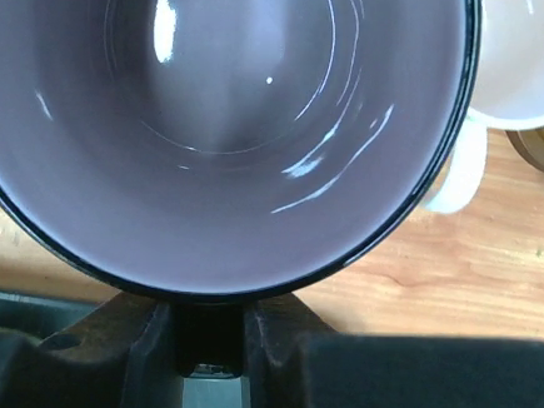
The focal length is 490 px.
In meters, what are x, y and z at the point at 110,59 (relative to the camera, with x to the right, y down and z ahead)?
(-0.043, -0.038, 0.124)

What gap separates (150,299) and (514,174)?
10.62 inches

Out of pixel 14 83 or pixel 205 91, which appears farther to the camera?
pixel 205 91

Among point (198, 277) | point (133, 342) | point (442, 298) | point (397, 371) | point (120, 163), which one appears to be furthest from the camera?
point (442, 298)

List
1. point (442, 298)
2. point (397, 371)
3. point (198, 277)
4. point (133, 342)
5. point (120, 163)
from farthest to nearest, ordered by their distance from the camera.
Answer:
1. point (442, 298)
2. point (120, 163)
3. point (198, 277)
4. point (133, 342)
5. point (397, 371)

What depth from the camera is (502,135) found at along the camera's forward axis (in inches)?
11.61

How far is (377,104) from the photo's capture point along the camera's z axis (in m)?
0.104

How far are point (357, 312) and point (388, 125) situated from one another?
0.740ft

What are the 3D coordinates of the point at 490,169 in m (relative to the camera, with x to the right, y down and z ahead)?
(0.130, -0.021, 0.299)

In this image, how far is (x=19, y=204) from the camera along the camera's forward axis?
83mm

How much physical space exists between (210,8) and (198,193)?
0.052 meters

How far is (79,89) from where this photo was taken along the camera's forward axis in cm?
11.0

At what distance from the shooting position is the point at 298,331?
0.267 ft

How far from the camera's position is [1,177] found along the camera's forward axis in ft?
0.270

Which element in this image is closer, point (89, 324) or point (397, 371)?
point (397, 371)

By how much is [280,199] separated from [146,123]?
47mm

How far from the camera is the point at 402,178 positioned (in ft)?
0.293

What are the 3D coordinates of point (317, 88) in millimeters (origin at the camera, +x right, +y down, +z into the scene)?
(12, -31, 129)

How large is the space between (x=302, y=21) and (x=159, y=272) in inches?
2.99

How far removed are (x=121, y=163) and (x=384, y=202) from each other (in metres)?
0.062

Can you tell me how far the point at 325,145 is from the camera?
4.54 inches

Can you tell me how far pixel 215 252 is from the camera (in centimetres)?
9.9

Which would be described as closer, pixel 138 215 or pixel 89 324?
pixel 89 324
